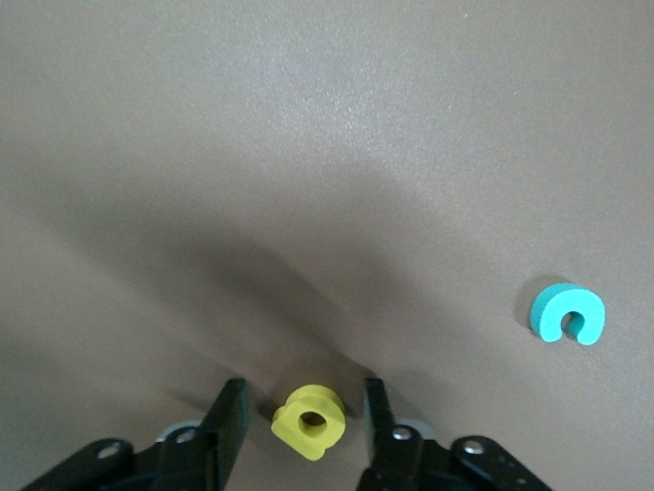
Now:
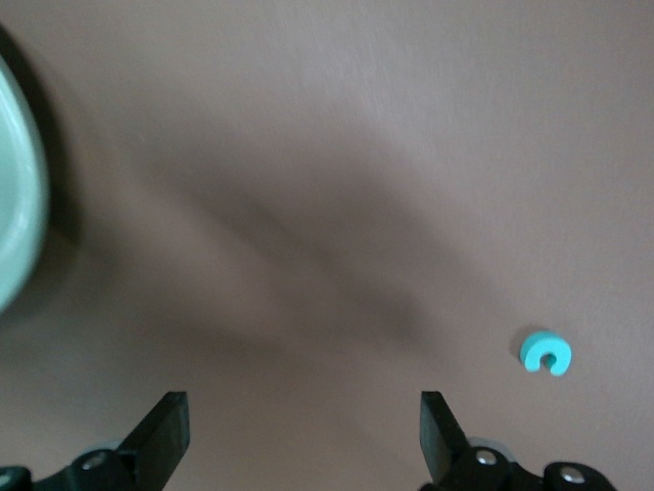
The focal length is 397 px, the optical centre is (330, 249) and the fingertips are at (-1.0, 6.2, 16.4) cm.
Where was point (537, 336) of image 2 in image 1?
[553, 289]
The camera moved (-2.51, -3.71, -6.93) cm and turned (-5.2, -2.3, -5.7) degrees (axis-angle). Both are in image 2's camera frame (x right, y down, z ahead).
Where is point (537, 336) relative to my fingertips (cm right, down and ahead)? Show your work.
In image 1: (553, 289)
Lens distortion: small
Corrected for the turn = (553, 289) rotated by (5.2, 2.3, 5.7) degrees = (569, 276)
Parallax in y = 276 - 336 = -60 px
Pixels from centre = 276 - 249 = 27 px
Depth = (focal length * move down - pixels from centre * move ahead) / parallax = (397 * (-3.71) - 27 * (-6.93)) / (-60) = (-1472.87 - (-187.11)) / (-60) = -1285.76 / (-60) = 21.4 cm
Right of the camera = (x - centre x) * depth / focal length = (537 - 330) * 21.4 / 397 = 11.2 cm
Down from the camera = (y - centre y) * depth / focal length = (336 - 249) * 21.4 / 397 = 4.7 cm
From the fingertips = (right, down, depth) - fingertips = (11.2, 4.7, 21.4) - (-1.0, 6.2, 16.4) = (12.2, -1.5, 5.0) cm
Between the fingers? no
